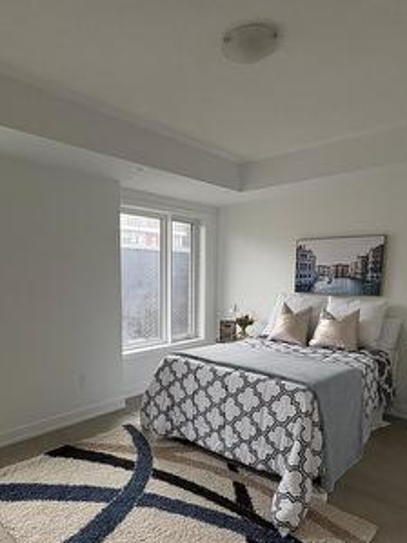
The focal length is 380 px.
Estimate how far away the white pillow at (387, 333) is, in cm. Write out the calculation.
Edge pixels: (395, 317), (383, 352)
Actual span ≈ 32.4 cm
Span in pixels = √((395 - 383)² + (352 - 317)²) = 37 px
Distance = focal length × actual span / span in pixels = 380 × 32.4 / 37 = 332.8 cm
